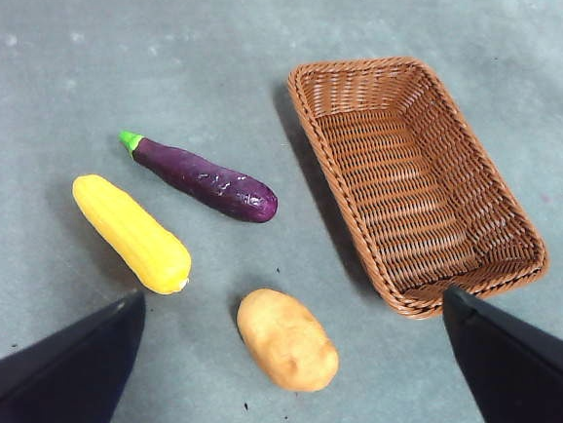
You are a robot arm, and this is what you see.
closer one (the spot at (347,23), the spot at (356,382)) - the spot at (356,382)
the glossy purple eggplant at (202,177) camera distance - 416 millimeters
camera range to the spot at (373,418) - 377 millimeters
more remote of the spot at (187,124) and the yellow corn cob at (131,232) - the spot at (187,124)
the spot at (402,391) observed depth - 395 millimeters
